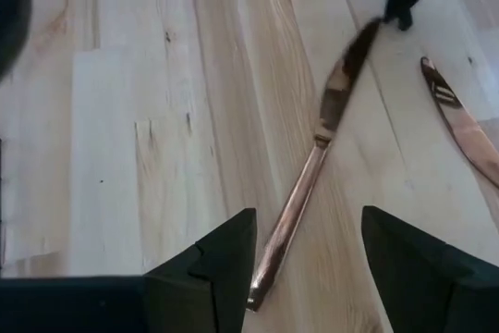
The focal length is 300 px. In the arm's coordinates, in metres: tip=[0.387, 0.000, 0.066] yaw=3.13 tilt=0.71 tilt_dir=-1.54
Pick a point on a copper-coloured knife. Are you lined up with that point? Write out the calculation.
Copper-coloured knife: pixel (315, 157)
Where the gripper would land if lowered straight down: (306, 245)
Gap right in the image ≈ 0.007 m
Gap up in the image ≈ 0.057 m
Image right, in the arm's axes = (cos(yaw), sin(yaw)) = (cos(3.13), sin(3.13)) = (-1.000, 0.012)
Image up, in the arm's axes = (-sin(yaw), cos(yaw)) = (-0.012, -1.000)
Move = gap right × image right + gap up × image up = 0.007 × (-1.000, 0.012) + 0.057 × (-0.012, -1.000) = (-0.008, -0.057) m
Goal = tip + move = (0.387, 0.000) + (-0.008, -0.057) = (0.379, -0.057) m
Distance to move = √((-0.008)² + (-0.057)²) = 0.058 m
Lined up (within 0.02 m)? 0.058 ≥ 0.02, so no
